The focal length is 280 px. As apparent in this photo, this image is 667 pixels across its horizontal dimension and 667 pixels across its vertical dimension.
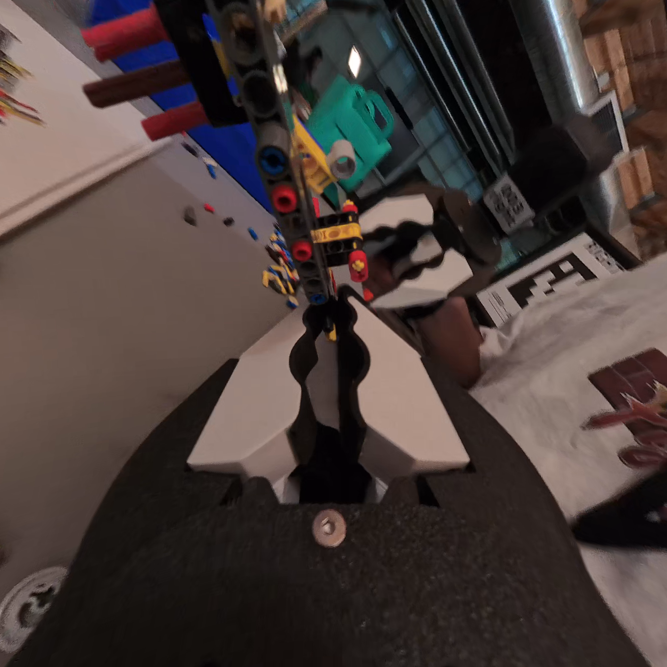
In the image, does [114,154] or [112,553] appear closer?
[112,553]

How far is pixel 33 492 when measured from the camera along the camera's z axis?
0.334ft

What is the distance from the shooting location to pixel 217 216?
309 millimetres

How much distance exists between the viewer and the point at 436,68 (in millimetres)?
4887

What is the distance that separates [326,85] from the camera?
15.628 feet

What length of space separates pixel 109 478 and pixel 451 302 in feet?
1.14

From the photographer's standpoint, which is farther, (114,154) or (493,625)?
(114,154)

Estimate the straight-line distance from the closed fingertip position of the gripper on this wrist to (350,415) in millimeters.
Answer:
140

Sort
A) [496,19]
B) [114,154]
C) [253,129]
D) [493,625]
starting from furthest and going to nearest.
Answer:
[496,19], [114,154], [253,129], [493,625]

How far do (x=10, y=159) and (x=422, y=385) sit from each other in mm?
255

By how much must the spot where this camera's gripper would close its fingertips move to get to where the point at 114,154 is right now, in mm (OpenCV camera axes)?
(-182, -134, 79)

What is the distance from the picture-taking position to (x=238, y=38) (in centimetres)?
5.5

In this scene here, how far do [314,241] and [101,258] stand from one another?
0.528ft

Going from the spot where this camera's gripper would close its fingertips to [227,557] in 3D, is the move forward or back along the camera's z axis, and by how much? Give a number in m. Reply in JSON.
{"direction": "back", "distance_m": 0.107}

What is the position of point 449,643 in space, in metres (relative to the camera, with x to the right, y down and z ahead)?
(0.016, 0.042, 0.038)

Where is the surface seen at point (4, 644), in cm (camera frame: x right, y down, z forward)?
(-9.3, 8.8, 7.9)

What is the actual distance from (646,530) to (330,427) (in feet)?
0.71

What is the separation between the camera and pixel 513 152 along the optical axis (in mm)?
4348

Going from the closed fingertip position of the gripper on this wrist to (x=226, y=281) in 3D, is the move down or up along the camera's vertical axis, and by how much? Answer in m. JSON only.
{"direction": "up", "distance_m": 0.033}

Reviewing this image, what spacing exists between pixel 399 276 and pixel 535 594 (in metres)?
0.23

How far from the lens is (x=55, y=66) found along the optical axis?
0.779 feet

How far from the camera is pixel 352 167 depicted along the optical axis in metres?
0.08

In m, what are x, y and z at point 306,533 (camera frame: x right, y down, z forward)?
(-0.005, 0.035, 0.049)

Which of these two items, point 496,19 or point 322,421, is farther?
point 496,19

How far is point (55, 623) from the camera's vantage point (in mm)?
42

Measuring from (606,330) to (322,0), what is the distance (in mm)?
1508

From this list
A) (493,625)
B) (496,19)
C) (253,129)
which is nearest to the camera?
(493,625)
